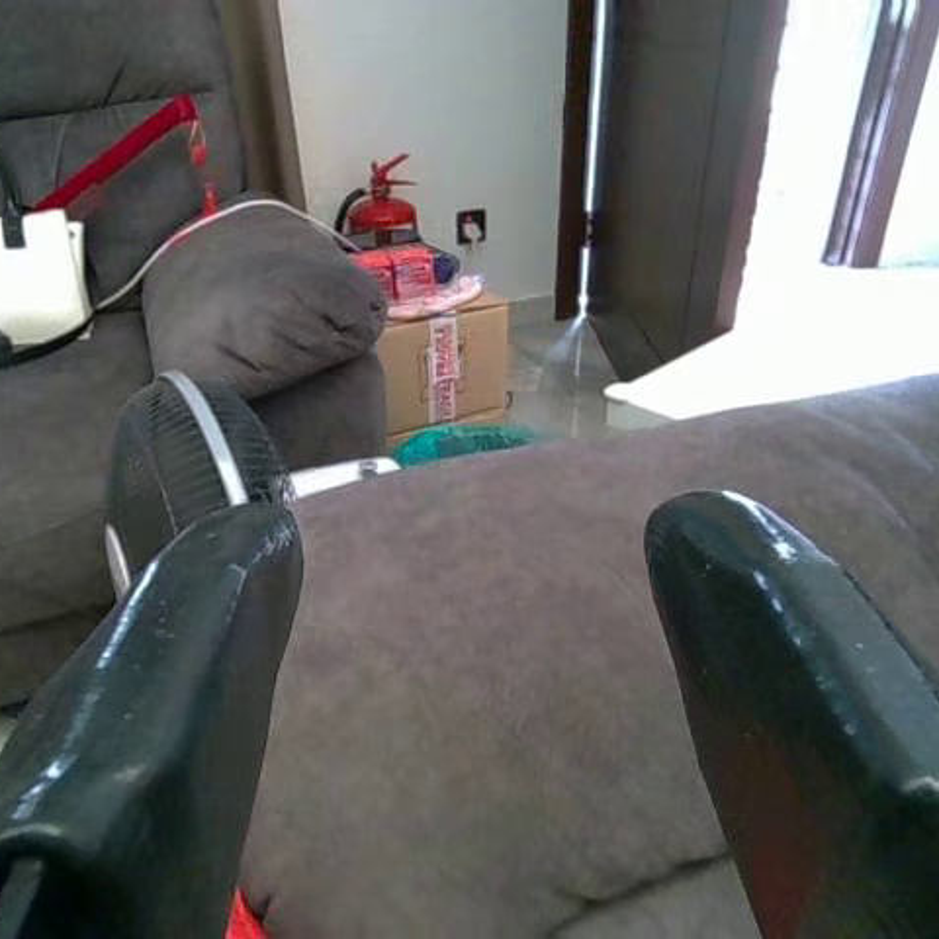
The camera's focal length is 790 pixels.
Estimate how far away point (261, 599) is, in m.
0.082
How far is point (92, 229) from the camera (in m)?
1.185
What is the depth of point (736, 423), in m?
0.560
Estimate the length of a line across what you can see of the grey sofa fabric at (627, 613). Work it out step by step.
Real size ≈ 25.2 cm
Edges: (598, 445), (674, 877)
Size in pixels = √((674 - 598)² + (877 - 445)²) = 439 px
